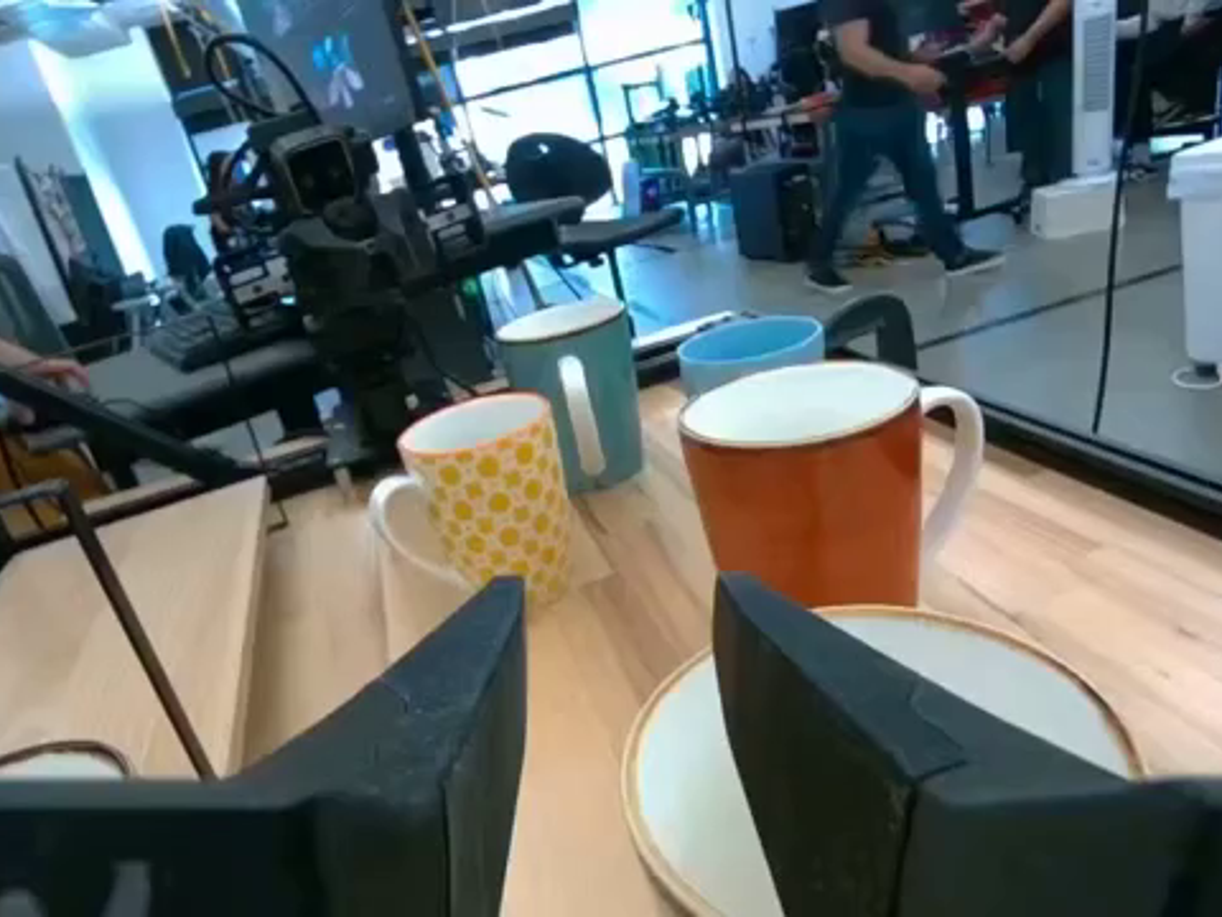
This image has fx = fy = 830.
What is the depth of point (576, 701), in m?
0.380
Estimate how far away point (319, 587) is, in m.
0.556
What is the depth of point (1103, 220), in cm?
386.5
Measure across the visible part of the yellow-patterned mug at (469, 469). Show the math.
Physical size ≈ 10.8 cm
Edge pixels: (469, 401), (469, 584)
Size in the image = 584 - 401 = 183 px
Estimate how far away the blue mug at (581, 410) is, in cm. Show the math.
Physical size ≈ 12.9 cm
Edge pixels: (558, 307), (598, 486)
Size in the image = √((598 - 558)² + (486 - 307)²) = 183 px
Depth = focal length · physical size / size in the image = 830 · 12.9 / 183 = 58.5 cm
